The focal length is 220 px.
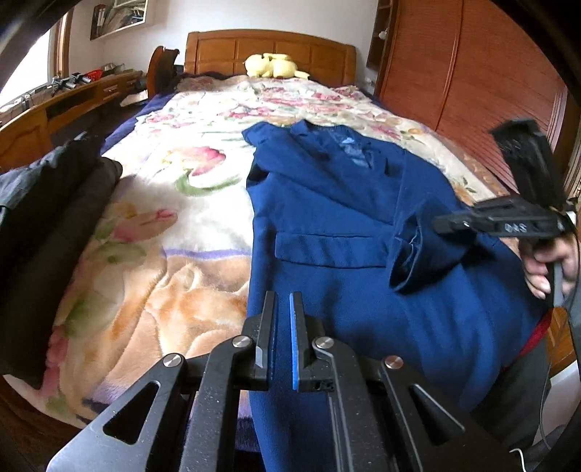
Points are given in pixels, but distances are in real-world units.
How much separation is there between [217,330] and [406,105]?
1.637 metres

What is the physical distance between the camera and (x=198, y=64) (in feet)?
3.974

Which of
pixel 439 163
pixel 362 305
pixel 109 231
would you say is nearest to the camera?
pixel 362 305

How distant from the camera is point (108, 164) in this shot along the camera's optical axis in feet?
0.847

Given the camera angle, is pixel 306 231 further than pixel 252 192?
No

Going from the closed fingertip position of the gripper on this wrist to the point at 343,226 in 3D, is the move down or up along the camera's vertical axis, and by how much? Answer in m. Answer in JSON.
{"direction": "up", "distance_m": 0.057}

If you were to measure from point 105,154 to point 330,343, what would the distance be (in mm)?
610

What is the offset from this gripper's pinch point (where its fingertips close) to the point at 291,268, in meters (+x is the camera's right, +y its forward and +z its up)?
(0.006, 0.061, 0.015)

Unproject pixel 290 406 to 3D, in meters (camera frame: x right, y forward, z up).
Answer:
(0.003, 0.104, -0.091)

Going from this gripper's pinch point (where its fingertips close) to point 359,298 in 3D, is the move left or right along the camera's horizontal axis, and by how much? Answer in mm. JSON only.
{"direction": "right", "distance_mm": 64}

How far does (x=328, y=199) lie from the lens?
289mm

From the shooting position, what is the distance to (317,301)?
0.171 metres

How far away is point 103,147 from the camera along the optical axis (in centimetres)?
40.7

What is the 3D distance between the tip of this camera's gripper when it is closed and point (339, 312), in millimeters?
59

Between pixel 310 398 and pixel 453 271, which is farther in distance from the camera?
pixel 453 271

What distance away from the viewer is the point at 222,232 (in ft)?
0.800

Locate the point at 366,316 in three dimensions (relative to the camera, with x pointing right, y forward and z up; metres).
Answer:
(0.066, 0.167, -0.058)

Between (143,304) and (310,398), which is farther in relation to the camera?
(143,304)

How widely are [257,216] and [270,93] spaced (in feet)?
3.721

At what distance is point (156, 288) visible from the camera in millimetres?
155

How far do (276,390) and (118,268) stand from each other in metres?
0.176

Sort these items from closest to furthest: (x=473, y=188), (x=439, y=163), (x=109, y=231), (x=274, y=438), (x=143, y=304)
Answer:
(x=274, y=438) < (x=143, y=304) < (x=109, y=231) < (x=473, y=188) < (x=439, y=163)

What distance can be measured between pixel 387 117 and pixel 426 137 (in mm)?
233

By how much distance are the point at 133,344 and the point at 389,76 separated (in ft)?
6.320

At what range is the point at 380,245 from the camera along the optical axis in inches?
9.23

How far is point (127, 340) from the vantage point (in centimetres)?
11.6

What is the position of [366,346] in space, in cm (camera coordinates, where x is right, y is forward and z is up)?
(6.0, 14.4, -7.4)
